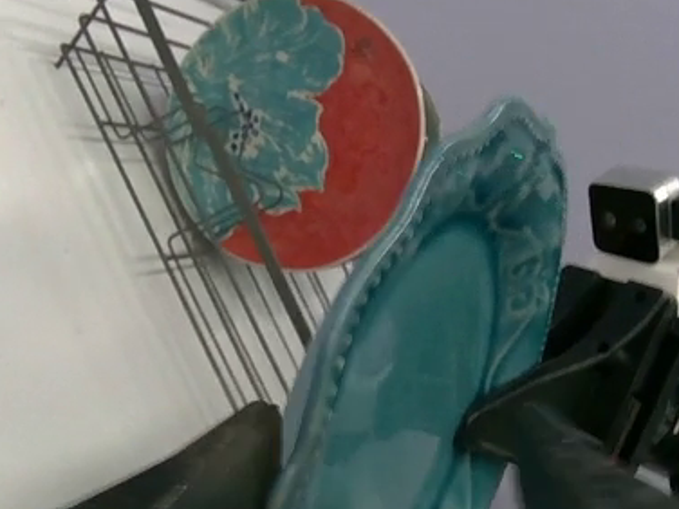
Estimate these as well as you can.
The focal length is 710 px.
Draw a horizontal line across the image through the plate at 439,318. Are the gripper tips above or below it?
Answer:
The gripper tips appear below the plate at 439,318 in the image.
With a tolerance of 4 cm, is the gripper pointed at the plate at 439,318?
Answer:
no
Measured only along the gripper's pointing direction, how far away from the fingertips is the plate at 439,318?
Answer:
6.6 cm along the approach axis.
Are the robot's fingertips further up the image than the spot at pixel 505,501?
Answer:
Yes.
